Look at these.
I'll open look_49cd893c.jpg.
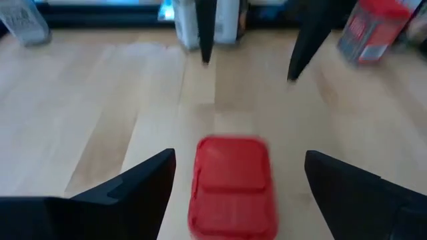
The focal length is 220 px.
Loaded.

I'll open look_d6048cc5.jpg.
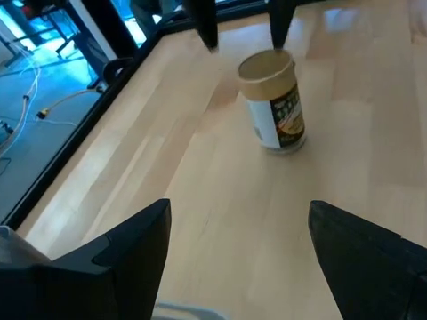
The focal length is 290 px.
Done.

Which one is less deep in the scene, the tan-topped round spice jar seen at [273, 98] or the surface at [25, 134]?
The tan-topped round spice jar seen at [273, 98].
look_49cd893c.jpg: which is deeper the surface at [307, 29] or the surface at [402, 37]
The surface at [402, 37].
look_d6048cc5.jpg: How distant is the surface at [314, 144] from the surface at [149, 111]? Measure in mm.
308 millimetres.
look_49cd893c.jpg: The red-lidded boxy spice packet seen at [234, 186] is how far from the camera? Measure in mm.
121 millimetres.
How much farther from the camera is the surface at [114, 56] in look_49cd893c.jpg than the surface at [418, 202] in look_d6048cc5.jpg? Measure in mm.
82 millimetres.
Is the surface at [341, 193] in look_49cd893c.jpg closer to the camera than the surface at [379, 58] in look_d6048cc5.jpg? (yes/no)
Yes.
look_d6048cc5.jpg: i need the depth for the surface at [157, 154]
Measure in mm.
438 millimetres.
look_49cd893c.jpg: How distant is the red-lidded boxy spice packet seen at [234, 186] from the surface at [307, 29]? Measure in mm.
111 millimetres.
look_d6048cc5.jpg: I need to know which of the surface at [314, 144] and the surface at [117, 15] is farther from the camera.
The surface at [117, 15].
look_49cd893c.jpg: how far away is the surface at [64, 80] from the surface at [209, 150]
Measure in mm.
286 millimetres.
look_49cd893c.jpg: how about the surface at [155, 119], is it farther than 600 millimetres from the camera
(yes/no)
No.
